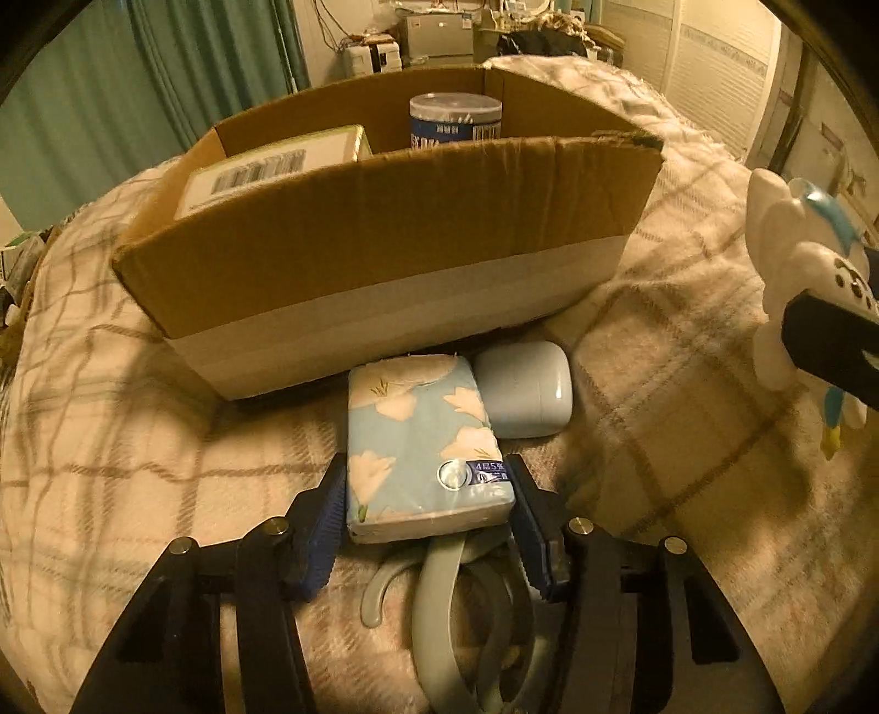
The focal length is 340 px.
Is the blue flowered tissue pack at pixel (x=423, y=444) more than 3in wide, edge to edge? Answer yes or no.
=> No
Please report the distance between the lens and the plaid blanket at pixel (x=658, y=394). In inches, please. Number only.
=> 4.2
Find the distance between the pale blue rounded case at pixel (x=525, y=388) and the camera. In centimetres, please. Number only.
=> 14.6
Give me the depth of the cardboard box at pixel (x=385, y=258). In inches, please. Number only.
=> 4.0
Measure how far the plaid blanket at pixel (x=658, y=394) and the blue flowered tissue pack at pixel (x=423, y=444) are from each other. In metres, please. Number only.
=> 0.091
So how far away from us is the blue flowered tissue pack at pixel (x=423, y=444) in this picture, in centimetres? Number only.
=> 10.9
